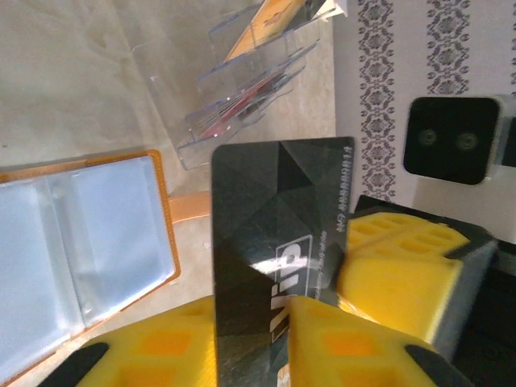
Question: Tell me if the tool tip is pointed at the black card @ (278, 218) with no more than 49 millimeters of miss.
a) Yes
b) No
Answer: a

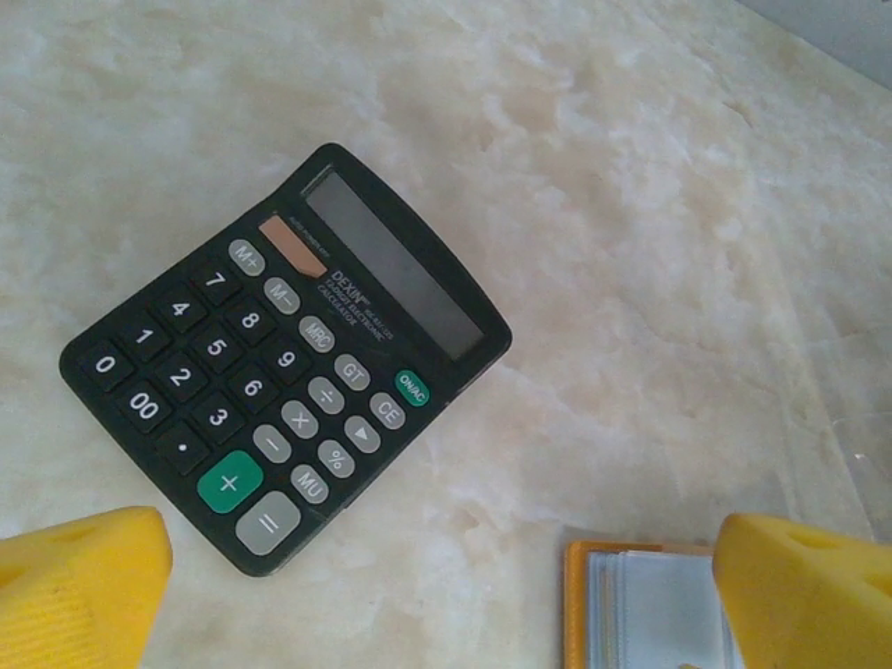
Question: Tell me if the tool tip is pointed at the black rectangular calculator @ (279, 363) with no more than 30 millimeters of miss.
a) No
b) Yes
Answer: a

